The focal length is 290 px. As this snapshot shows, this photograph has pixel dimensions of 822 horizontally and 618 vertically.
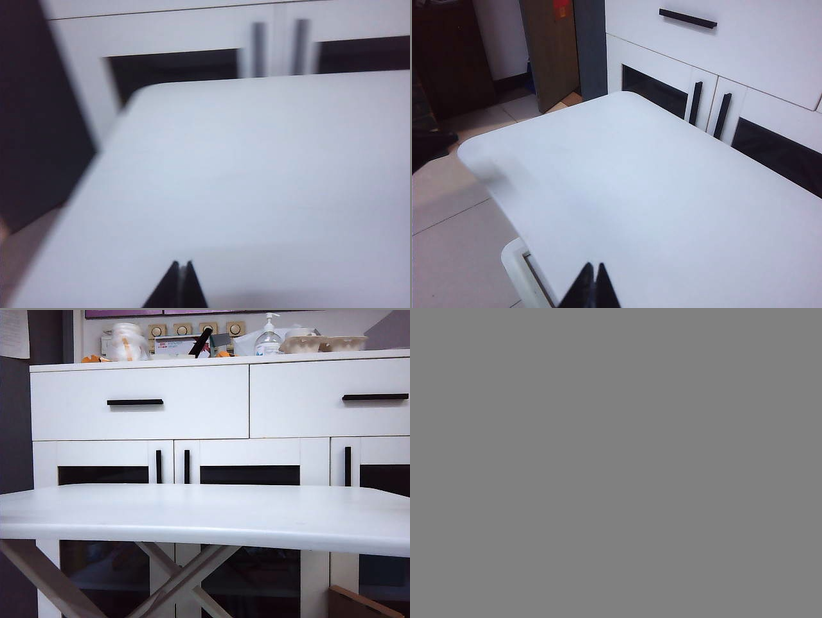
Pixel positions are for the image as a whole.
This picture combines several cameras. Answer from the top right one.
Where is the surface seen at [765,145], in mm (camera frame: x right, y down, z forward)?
(301, -15, 609)

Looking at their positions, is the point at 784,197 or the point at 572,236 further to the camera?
the point at 784,197

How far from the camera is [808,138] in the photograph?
53.3 centimetres

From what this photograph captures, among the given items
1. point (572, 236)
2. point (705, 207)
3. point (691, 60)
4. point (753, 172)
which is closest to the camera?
point (572, 236)

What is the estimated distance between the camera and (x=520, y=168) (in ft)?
1.813

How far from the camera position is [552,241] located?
0.423 metres

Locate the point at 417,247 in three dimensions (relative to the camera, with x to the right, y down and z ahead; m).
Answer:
(-0.876, 0.406, 1.255)

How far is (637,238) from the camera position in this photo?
430 millimetres

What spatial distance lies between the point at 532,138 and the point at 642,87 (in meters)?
0.366

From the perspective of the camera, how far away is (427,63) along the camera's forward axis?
73.42 inches

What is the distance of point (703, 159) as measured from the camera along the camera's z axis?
0.581 metres

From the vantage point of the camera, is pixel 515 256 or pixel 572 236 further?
pixel 515 256

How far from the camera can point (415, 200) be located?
1465 mm

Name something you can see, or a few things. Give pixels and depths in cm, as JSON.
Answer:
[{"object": "brown board", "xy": [556, 52], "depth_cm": 216.1}]

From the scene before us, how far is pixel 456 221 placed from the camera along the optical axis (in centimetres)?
136.4

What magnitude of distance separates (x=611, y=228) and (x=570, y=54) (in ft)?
6.963

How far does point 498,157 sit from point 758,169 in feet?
1.658
